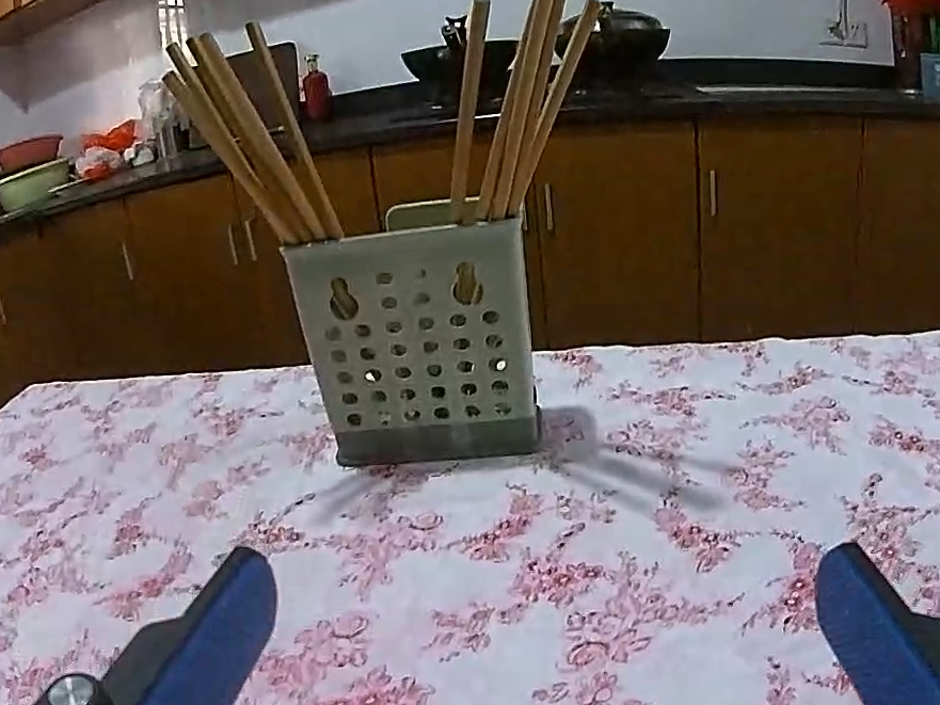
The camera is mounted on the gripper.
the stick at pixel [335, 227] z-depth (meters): 0.332
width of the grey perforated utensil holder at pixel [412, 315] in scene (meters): 0.129
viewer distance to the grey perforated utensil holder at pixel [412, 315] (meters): 0.354
